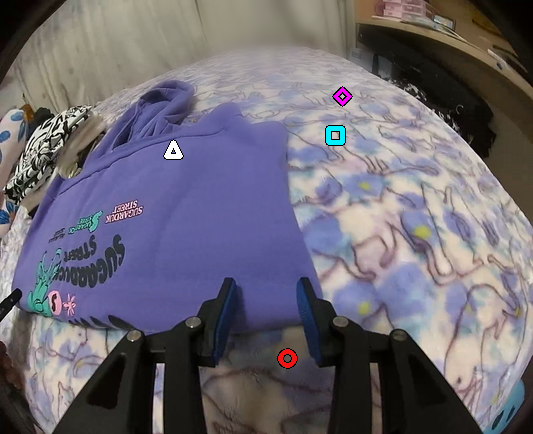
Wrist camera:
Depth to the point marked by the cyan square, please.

Looks like 9.7 inches.

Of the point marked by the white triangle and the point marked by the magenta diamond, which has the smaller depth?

That's the point marked by the white triangle.

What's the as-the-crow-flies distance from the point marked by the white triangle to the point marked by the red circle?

Somewhere around 9.5 inches.

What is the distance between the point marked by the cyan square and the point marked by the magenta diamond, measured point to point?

roughly 6.8 inches

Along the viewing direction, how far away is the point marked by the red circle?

It's 4.3 inches away.

